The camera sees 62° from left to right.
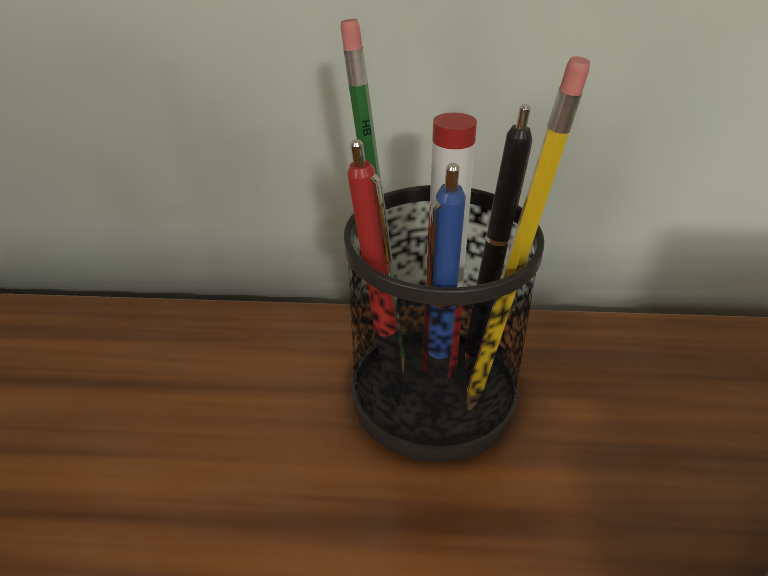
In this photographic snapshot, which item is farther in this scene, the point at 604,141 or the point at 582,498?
the point at 604,141

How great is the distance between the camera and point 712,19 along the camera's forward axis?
11.84 inches

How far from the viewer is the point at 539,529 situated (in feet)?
0.861

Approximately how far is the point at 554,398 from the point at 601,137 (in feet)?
0.458

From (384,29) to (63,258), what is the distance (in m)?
0.250

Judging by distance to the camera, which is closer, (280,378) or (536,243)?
(536,243)

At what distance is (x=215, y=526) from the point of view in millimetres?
264

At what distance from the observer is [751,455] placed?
0.292 m

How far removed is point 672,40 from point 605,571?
0.796 ft

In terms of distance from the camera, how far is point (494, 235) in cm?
27.4

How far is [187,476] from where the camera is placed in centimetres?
28.4

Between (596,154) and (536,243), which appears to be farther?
(596,154)

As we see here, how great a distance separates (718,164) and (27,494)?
37.5 cm

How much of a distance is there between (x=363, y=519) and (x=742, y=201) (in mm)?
269

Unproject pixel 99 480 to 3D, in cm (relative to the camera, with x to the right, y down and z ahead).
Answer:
(-12.6, 8.5, 28.3)

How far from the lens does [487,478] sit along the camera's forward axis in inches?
11.12

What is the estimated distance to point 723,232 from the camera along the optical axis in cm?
36.9

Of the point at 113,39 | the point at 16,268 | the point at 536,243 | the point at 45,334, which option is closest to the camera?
the point at 536,243

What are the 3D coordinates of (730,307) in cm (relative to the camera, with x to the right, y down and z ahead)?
(21.7, 1.2, 40.0)

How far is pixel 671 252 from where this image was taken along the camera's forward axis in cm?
37.9

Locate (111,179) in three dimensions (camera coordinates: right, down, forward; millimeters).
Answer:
(-158, -63, 371)

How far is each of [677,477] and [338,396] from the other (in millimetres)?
160

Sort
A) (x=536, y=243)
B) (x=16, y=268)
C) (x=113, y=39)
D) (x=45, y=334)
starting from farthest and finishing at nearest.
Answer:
(x=16, y=268) → (x=45, y=334) → (x=113, y=39) → (x=536, y=243)
